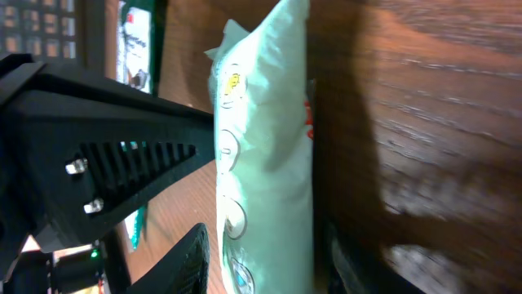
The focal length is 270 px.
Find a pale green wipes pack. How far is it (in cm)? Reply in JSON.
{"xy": [258, 78], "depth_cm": 7.6}
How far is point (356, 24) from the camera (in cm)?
8.4
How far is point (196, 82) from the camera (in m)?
0.180
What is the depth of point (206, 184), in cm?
17.5
